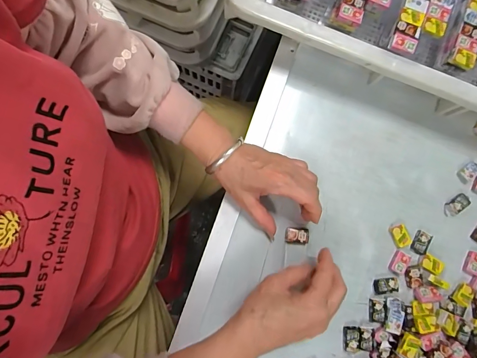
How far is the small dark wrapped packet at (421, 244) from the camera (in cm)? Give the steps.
Edge pixels: (426, 232), (416, 253)
True size ≈ 2.8 cm
Size in the image = √((426 − 416)² + (253 − 232)²) = 23 px
Focal length ≈ 340 px
Depth = focal length × true size ÷ size in the image = 340 × 2.8 ÷ 23 = 41.4 cm
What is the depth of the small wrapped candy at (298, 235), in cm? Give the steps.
Edge pixels: (285, 236), (309, 236)
True size ≈ 2.9 cm
Size in the image = 309 − 285 = 24 px
Depth = focal length × true size ÷ size in the image = 340 × 2.9 ÷ 24 = 41.1 cm
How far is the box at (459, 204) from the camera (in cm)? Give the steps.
Edge pixels: (444, 213), (468, 197)
True size ≈ 3.6 cm
Size in the image = √((468 − 444)² + (213 − 197)²) = 29 px
Depth = focal length × true size ÷ size in the image = 340 × 3.6 ÷ 29 = 42.2 cm
